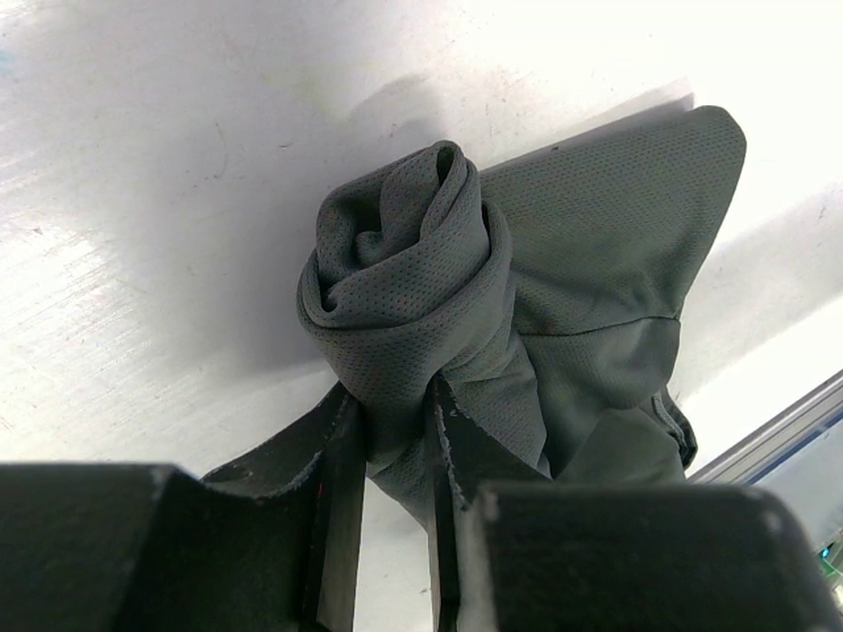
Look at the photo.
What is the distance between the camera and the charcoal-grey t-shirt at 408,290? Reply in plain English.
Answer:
Roughly 0.115 m from the viewpoint.
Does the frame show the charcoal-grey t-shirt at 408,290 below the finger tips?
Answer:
No.
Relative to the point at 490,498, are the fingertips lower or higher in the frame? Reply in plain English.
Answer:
In the frame, the fingertips appear higher than the point at 490,498.
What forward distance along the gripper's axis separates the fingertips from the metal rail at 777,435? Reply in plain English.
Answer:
0.099 m in the pointing direction.
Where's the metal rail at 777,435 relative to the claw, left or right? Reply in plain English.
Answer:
Right!
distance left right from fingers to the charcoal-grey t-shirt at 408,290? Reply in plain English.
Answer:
Something like 0.004 m right.
